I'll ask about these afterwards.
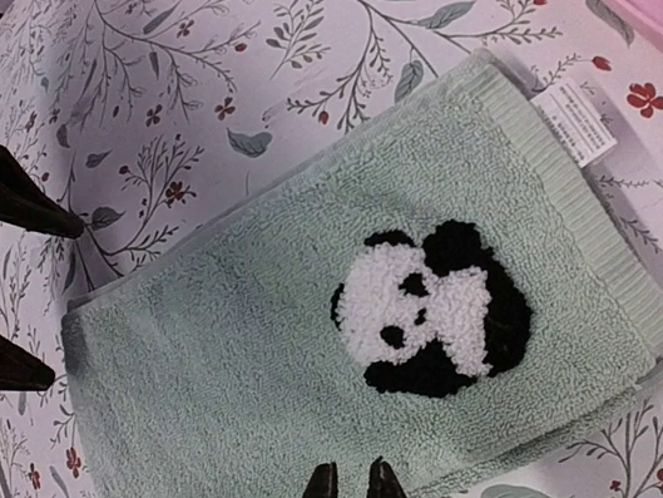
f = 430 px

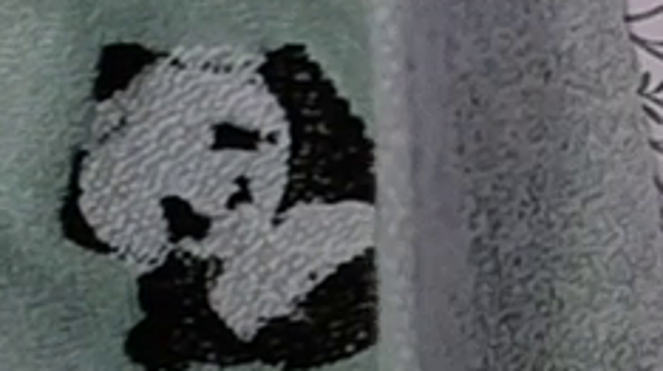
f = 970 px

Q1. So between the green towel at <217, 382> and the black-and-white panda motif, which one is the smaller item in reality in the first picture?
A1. the black-and-white panda motif

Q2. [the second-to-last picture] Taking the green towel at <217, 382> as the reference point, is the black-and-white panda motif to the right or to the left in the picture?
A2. right

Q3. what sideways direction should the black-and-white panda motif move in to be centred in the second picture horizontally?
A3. right

